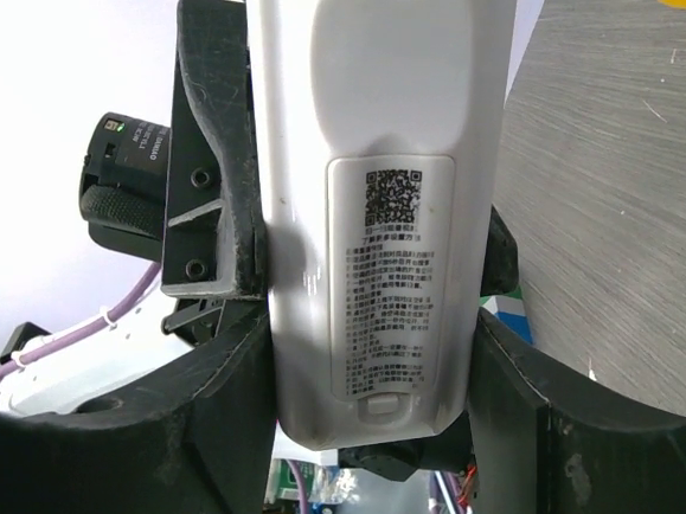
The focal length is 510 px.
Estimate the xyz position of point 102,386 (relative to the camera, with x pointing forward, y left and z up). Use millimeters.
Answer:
(362, 163, -89)

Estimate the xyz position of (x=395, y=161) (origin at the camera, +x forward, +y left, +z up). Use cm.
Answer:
(9.3, -1.0, 1.7)

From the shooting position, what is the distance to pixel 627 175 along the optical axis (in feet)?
1.235

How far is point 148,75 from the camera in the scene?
2.049ft

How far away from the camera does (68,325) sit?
0.769 meters

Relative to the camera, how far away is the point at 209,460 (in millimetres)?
84

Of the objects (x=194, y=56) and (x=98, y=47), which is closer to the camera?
(x=194, y=56)

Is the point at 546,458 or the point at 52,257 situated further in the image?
the point at 52,257

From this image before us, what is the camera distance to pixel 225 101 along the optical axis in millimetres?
147

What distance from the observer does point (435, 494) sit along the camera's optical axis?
0.555 meters

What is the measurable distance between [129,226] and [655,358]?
324 millimetres

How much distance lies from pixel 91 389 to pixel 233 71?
0.948 feet

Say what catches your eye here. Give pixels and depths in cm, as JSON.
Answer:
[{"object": "battery cover", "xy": [391, 290], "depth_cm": 10.5}]

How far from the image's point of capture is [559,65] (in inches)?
19.63

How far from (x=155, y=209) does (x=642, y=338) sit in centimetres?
31.3

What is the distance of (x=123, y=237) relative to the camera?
27.2cm

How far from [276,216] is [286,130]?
0.057 feet

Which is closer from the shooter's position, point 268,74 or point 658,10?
point 268,74
